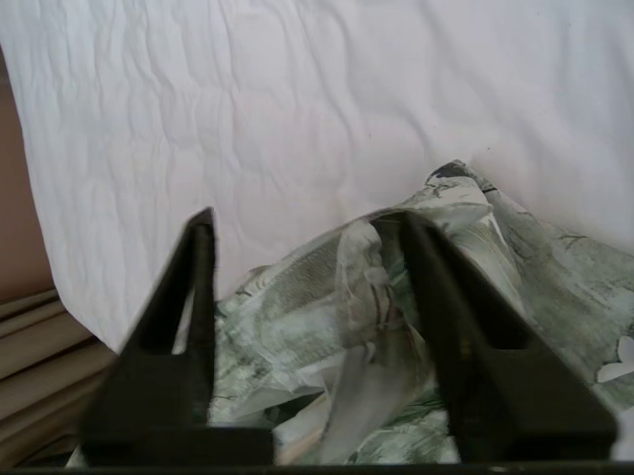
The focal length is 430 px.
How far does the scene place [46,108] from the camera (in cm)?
60.3

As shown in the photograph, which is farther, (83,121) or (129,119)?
(83,121)

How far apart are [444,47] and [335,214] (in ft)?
0.45

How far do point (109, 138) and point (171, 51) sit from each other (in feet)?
0.55

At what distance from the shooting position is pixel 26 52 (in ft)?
2.02

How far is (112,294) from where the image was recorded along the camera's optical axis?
0.60 metres

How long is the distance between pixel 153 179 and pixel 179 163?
0.06 m

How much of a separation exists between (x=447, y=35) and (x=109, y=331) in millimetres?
617

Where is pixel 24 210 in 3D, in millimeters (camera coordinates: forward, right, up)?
(1391, -1016, 93)

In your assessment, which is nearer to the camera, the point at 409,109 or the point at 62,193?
the point at 409,109

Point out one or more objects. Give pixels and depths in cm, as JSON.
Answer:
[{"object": "white sheet", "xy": [251, 99], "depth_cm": 36.0}]

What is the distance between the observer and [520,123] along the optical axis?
233 mm

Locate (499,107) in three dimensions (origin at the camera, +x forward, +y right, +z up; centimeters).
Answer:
(23.9, 9.8, 7.0)

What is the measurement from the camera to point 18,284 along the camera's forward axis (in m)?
1.42

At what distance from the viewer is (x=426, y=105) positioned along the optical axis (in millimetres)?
268

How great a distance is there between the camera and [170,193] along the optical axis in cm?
45.5

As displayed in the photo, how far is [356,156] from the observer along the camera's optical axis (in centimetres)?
31.1

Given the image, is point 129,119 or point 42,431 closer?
point 129,119
